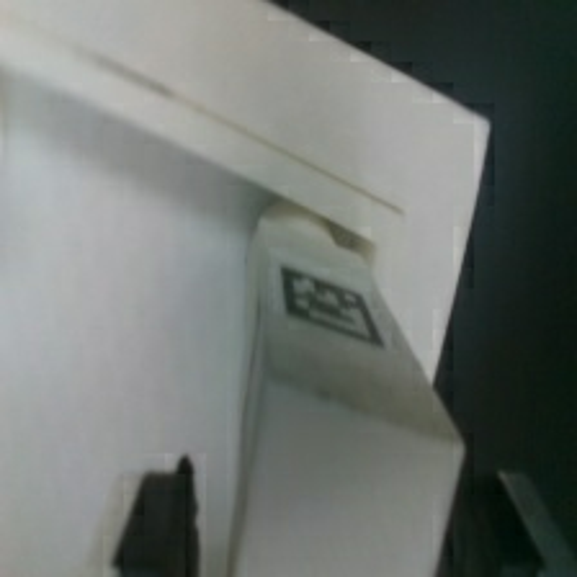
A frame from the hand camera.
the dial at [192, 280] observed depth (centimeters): no dial visible
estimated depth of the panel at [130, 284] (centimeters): 14.0
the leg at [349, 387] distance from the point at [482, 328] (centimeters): 10.5
